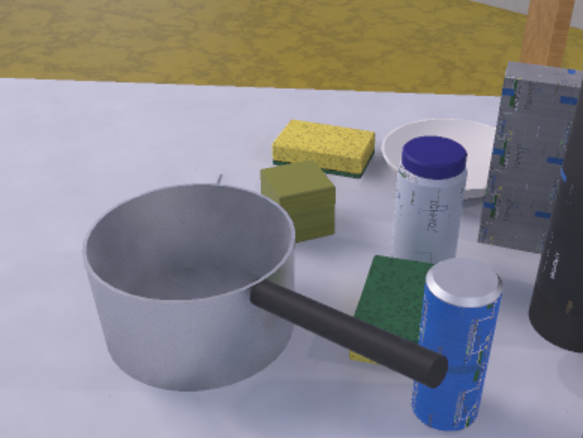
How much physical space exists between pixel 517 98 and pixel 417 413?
0.995 ft

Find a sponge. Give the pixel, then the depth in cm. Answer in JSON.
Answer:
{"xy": [325, 147], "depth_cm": 86.7}

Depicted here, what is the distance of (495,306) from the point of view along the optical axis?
0.475m

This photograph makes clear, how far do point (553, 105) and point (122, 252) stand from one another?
1.350 feet

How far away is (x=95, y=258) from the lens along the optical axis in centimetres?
61.6

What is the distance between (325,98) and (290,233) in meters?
0.480

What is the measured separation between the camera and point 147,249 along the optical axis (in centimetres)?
68.3

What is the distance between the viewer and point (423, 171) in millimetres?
617

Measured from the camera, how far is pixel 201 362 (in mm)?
566

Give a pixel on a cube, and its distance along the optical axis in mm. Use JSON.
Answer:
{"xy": [303, 197], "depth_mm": 725}

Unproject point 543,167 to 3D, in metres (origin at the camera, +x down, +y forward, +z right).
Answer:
(-0.050, 0.679, 0.242)

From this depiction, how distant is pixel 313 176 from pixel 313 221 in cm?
4.6

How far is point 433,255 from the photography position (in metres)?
0.659

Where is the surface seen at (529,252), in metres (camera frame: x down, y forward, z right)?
(0.035, 0.733, 0.248)

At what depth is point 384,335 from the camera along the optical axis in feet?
1.519

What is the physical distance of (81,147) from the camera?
0.933 meters
